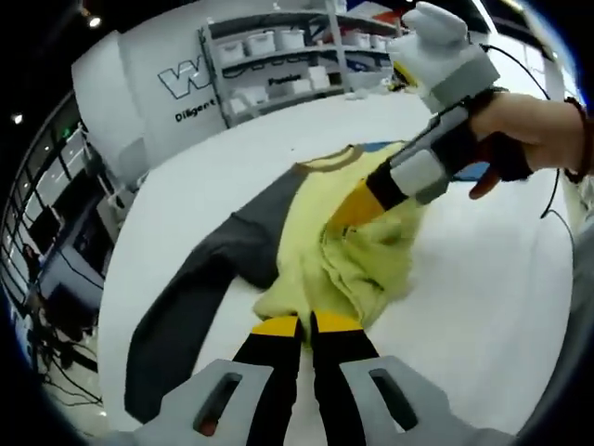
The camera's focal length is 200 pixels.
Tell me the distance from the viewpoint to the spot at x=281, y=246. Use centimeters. It's about 20.6 centimeters away.
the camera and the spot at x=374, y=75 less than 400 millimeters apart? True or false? False.
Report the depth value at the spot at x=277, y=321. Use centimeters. Roughly 9.4 centimeters.
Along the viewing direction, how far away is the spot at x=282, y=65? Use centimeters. 206.7 centimeters, roughly.
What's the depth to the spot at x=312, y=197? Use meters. I'd estimate 0.261 meters.
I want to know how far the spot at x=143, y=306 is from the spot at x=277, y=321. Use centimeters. 21.9 centimeters
